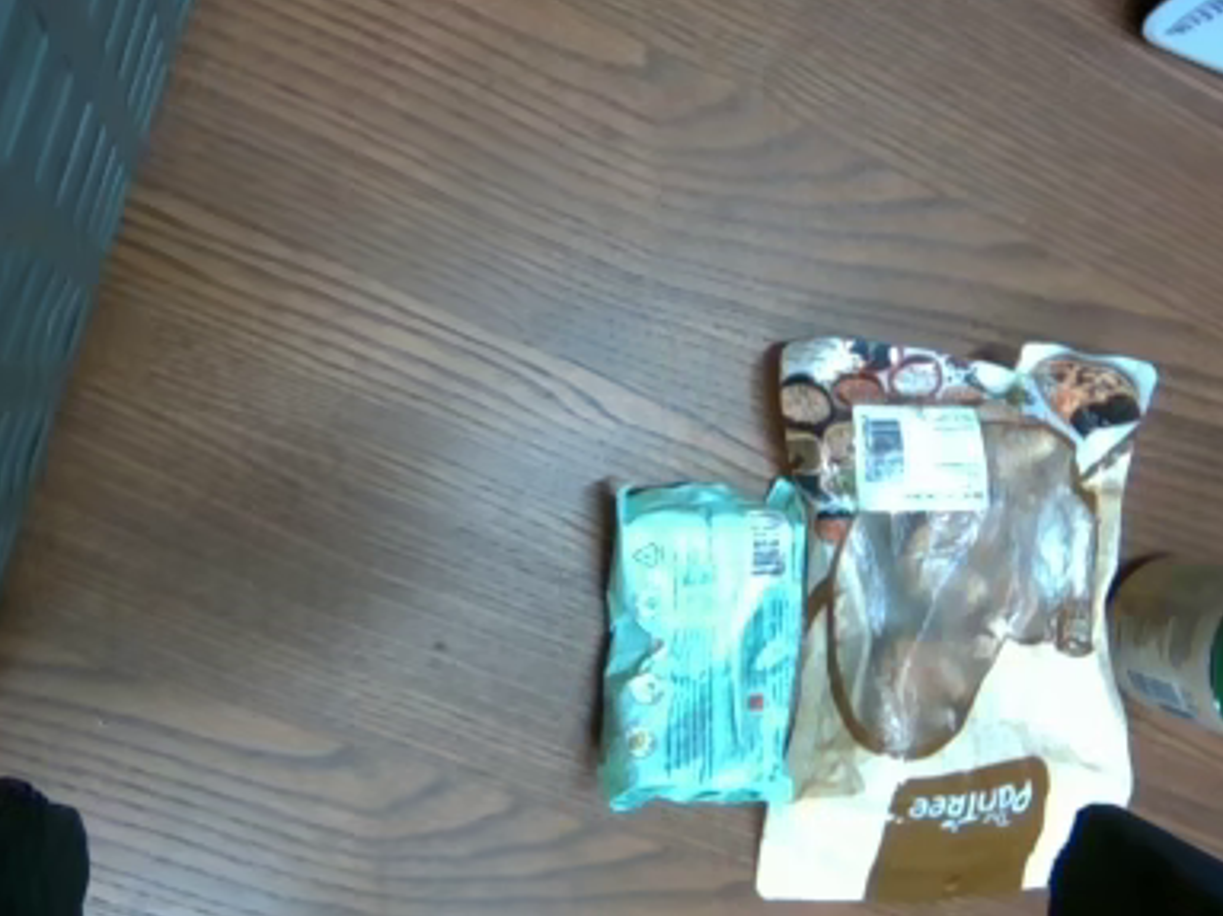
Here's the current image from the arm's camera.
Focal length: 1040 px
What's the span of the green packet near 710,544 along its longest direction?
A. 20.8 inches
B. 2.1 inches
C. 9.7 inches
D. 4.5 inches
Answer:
D
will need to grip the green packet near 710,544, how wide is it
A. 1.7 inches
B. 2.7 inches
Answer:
B
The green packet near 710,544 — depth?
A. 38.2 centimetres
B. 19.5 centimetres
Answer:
A
